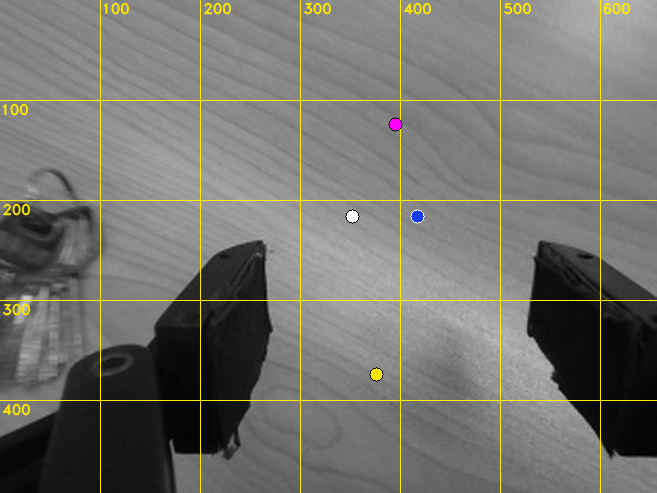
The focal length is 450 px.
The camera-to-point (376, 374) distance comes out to 13.3 centimetres.
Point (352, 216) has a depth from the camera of 15.2 centimetres.
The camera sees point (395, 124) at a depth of 16.5 centimetres.
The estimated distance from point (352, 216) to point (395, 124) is 4.1 centimetres.
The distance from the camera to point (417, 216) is 15.1 centimetres.
